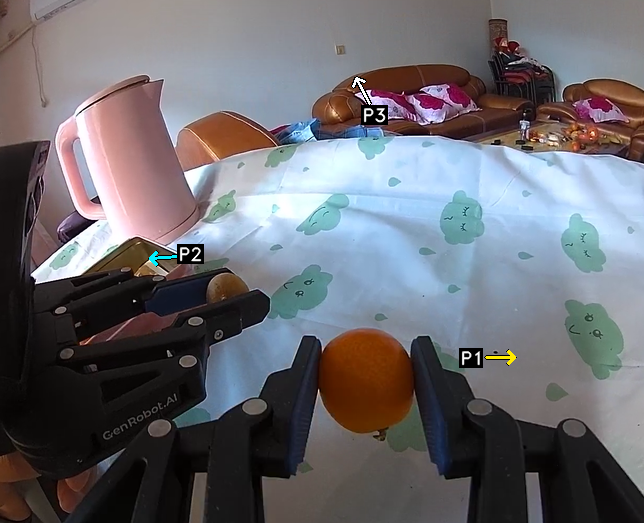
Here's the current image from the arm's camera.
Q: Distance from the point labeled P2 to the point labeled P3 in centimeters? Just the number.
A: 268.7
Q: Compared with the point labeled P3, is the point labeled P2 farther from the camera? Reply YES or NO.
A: NO
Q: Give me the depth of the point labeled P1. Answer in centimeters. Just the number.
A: 15.8
